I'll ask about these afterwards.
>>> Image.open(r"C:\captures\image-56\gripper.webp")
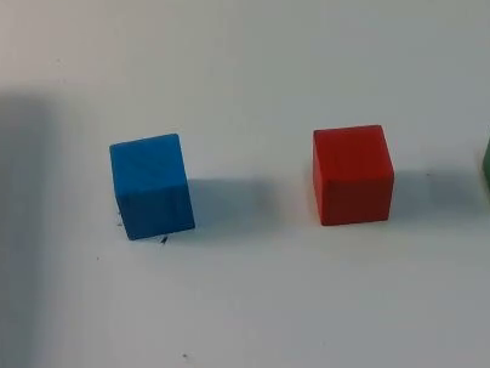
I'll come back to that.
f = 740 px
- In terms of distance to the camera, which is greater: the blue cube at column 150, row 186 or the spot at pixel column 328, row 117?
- The spot at pixel column 328, row 117 is further.
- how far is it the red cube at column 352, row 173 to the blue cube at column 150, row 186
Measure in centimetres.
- Somewhere around 13.3 cm.
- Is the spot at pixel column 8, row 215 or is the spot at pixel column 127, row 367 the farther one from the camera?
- The spot at pixel column 8, row 215 lies farther out.
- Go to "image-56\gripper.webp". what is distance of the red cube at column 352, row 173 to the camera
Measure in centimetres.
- Looks like 48.7 cm.
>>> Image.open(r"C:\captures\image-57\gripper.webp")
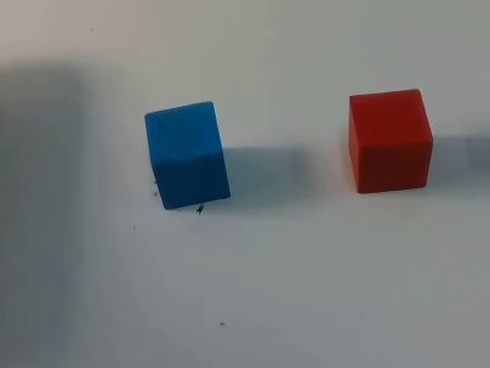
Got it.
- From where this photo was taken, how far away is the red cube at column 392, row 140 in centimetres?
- Approximately 47.9 cm.
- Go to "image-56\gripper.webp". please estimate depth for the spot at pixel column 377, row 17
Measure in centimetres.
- Roughly 66.9 cm from the viewpoint.
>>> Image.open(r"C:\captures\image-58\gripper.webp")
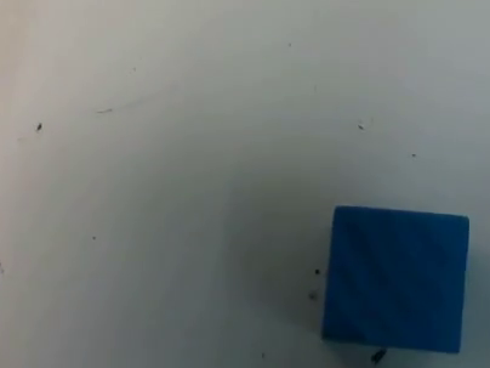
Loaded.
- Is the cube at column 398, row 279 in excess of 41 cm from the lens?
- No.
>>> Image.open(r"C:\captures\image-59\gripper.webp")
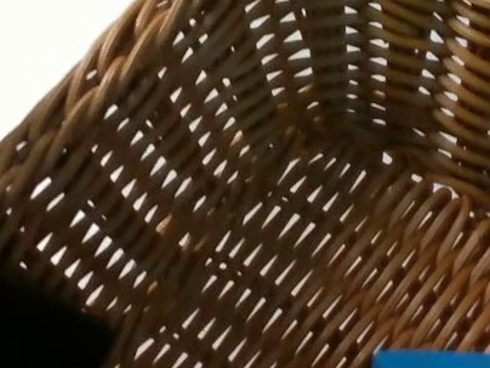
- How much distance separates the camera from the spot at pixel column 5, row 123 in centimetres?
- 40.4 cm.
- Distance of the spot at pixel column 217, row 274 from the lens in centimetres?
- 22.6 cm or so.
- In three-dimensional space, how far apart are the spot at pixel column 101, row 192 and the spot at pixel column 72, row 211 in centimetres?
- My estimate is 0.9 cm.
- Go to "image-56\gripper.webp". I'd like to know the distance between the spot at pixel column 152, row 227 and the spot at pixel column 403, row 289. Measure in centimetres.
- My estimate is 17.7 cm.
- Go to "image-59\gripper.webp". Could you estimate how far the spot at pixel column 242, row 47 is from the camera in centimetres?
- Somewhere near 21.4 cm.
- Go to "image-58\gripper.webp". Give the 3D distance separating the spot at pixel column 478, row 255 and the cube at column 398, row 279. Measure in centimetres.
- Best guess: 6.1 cm.
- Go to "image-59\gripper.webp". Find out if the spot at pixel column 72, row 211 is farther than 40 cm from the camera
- No.
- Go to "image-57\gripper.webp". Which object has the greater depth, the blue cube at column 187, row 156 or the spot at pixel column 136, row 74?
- The spot at pixel column 136, row 74, I'd say.
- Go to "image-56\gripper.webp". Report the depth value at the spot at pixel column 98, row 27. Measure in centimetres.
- 68.0 cm or so.
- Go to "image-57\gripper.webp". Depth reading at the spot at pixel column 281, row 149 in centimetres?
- That's 54.8 cm.
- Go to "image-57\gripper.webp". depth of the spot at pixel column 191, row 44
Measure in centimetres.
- About 62.9 cm.
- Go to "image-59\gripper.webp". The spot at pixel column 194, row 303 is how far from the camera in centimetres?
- The camera is 22.1 cm from the spot at pixel column 194, row 303.
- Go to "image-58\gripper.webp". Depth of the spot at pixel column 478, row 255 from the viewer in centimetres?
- Depth: 29.4 cm.
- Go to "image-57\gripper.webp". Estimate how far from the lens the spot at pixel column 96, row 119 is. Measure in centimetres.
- 58.5 cm.
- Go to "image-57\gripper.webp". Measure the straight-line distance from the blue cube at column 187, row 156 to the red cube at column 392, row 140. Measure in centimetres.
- About 13.4 cm.
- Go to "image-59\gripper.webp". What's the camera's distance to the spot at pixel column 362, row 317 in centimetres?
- It's 22.2 cm away.
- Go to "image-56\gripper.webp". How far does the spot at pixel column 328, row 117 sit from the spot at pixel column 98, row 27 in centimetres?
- Best guess: 23.2 cm.
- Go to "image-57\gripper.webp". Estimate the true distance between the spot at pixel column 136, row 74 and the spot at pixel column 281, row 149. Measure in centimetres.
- Straight line: 14.6 cm.
